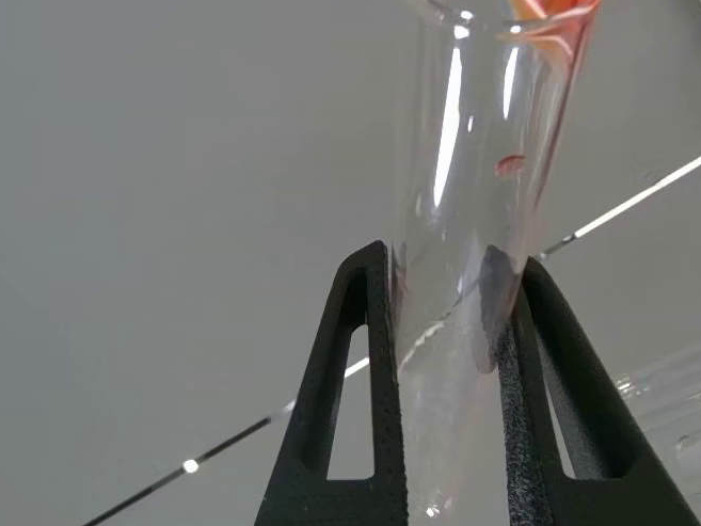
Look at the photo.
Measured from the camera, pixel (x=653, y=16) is 39.7 cm away.
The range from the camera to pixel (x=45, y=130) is 43.2 cm.
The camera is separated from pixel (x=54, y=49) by 43.0 cm.
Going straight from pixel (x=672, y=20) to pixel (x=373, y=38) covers 17.4 cm.
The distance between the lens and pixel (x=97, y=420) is 43.6 cm.
